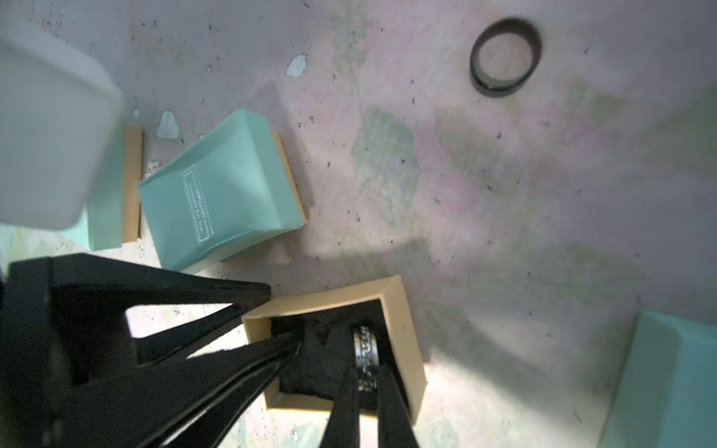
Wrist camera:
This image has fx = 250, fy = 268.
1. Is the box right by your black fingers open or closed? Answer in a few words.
Open
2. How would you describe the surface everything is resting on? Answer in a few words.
Pale and blotchy, with specks and stains
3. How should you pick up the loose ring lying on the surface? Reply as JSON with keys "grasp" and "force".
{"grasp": "pinch the band between the fingertips", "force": "gentle"}
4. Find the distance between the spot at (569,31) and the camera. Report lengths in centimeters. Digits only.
9.1
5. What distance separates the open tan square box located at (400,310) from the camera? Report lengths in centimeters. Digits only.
10.9
